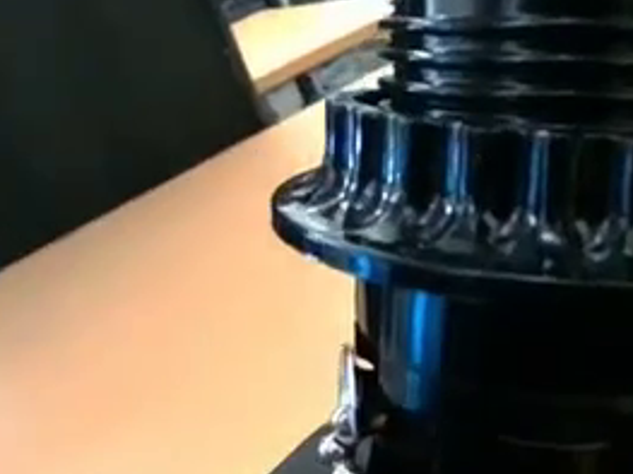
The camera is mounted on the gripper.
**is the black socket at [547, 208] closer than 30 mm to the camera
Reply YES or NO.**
NO

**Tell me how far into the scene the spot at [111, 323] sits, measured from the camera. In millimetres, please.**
864 mm

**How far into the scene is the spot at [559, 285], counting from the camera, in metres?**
0.061 m

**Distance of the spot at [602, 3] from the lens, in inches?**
2.6 in

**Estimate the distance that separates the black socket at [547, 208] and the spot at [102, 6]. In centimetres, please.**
115.8 cm

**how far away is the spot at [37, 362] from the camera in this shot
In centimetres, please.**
85.2 cm

